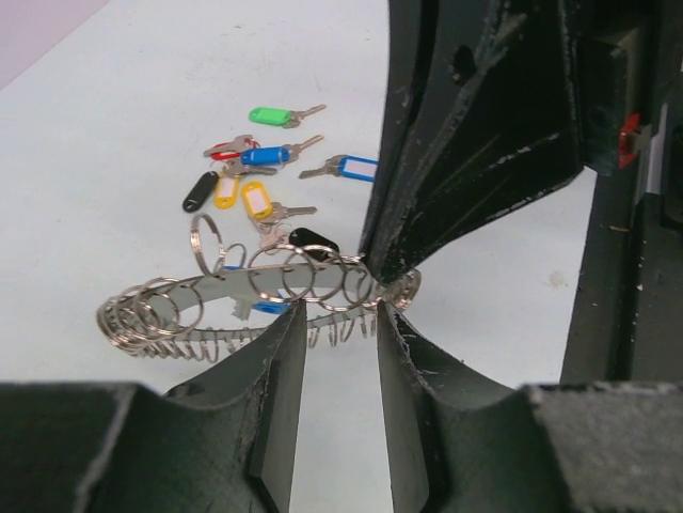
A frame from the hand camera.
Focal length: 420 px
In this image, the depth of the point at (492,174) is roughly 14 cm.
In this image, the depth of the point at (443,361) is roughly 9 cm.
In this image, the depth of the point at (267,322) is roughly 33 cm.
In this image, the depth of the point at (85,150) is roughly 45 cm.
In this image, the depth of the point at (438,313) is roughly 32 cm.
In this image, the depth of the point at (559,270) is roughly 33 cm.
